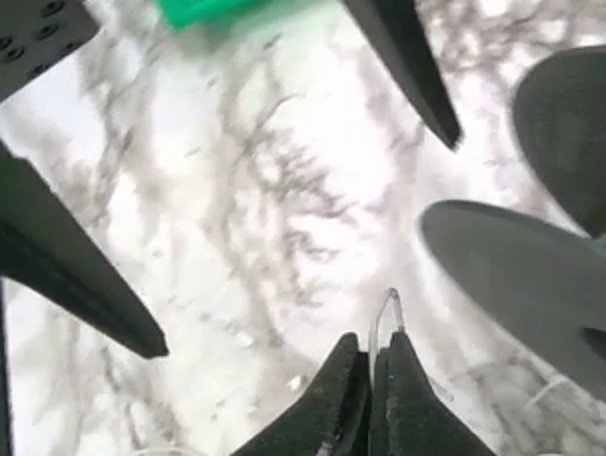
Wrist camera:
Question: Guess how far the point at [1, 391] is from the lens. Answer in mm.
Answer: 501 millimeters, roughly.

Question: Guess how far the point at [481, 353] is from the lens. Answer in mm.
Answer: 397 millimeters, roughly.

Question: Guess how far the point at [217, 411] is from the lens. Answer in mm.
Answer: 441 millimeters, roughly.

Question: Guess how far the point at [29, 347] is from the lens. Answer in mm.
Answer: 507 millimeters, roughly.

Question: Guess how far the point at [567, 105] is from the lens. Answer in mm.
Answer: 282 millimeters, roughly.

